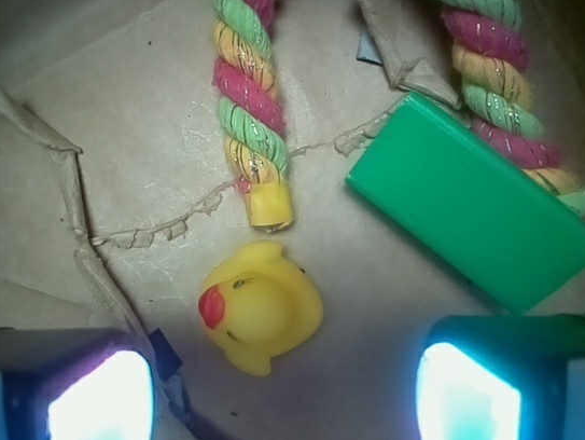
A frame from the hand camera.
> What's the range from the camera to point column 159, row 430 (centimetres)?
10.2 cm.
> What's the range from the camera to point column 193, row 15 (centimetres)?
10.5 cm.
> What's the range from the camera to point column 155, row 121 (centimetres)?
10.4 cm.
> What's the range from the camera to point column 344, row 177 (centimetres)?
10.7 cm.
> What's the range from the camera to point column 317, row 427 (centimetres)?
10.5 cm.
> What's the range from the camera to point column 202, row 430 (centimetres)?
10.3 cm.
